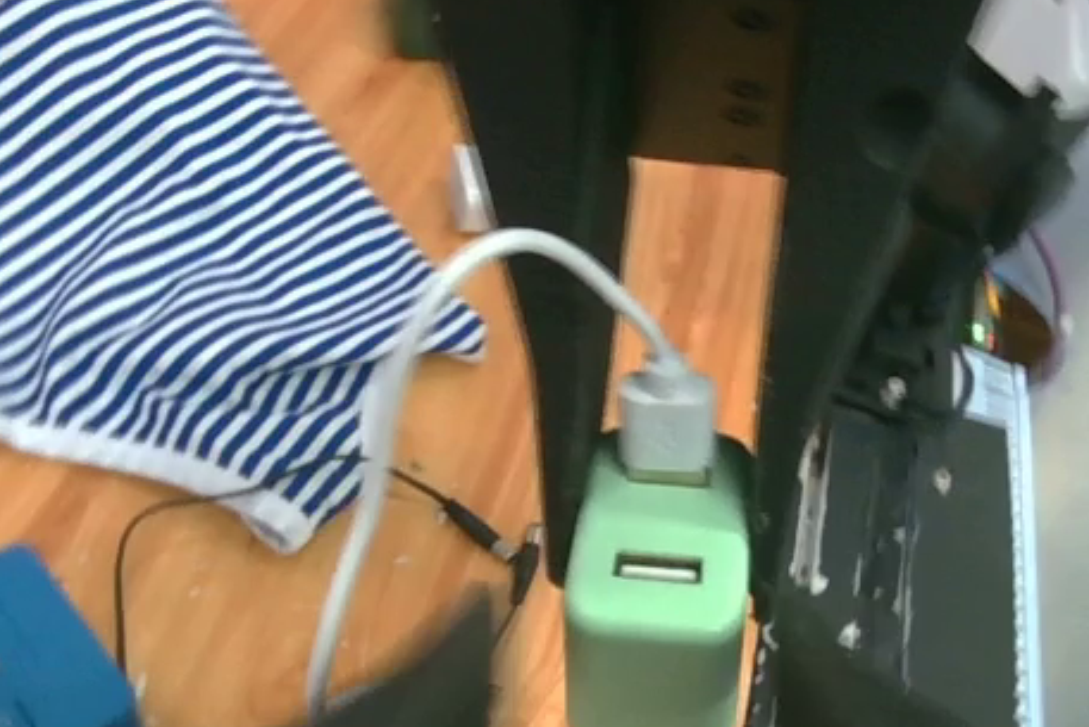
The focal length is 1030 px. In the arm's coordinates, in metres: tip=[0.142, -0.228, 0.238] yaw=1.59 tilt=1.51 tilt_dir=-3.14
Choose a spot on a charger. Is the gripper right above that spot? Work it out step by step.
Charger: at (661, 542)
Where the gripper would land: (635, 596)
Gap right in the image ≈ 0.002 m
Gap up in the image ≈ 0.006 m
Image right, in the arm's axes = (cos(yaw), sin(yaw)) = (cos(1.59), sin(1.59)) = (-0.019, 1.000)
Image up, in the arm's axes = (-sin(yaw), cos(yaw)) = (-1.000, -0.019)
Move = gap right * image right + gap up * image up = 0.002 * (-0.019, 1.000) + 0.006 * (-1.000, -0.019) = (-0.006, 0.002) m
New position = tip + move = (0.142, -0.228) + (-0.006, 0.002) = (0.136, -0.226) m
Distance to move = sqrt((-0.006)^2 + 0.002^2) = 0.006 m
Lined up (within 0.02 m)? 0.006 < 0.02, so yes
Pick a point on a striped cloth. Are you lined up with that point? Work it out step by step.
Striped cloth: at (84, 268)
Where the gripper would land: (635, 596)
Gap right in the image ≈ -0.181 m
Gap up in the image ≈ 0.231 m
Image right, in the arm's axes = (cos(yaw), sin(yaw)) = (cos(1.59), sin(1.59)) = (-0.019, 1.000)
Image up, in the arm's axes = (-sin(yaw), cos(yaw)) = (-1.000, -0.019)
Move = gap right * image right + gap up * image up = -0.181 * (-0.019, 1.000) + 0.231 * (-1.000, -0.019) = (-0.228, -0.185) m
New position = tip + move = (0.142, -0.228) + (-0.228, -0.185) = (-0.086, -0.413) m
Distance to move = sqrt((-0.228)^2 + (-0.185)^2) = 0.294 m
Lined up (within 0.02 m)? 0.294 >= 0.02, so no
